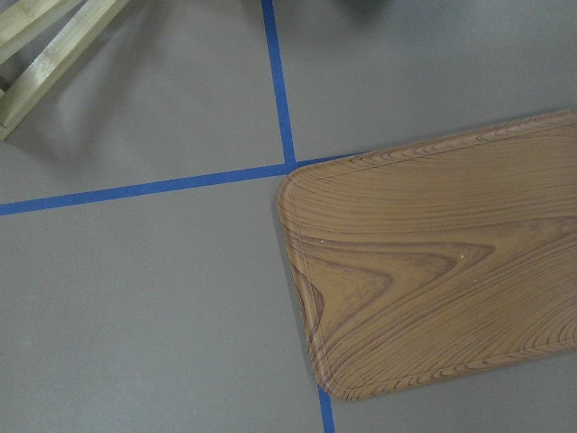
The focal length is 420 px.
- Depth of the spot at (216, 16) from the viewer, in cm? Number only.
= 38.2
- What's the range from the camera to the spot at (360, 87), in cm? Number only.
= 38.6
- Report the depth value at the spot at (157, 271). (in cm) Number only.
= 38.6
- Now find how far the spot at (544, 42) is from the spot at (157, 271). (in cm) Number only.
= 41.7
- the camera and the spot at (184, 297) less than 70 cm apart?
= yes
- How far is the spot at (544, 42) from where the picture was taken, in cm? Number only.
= 38.8
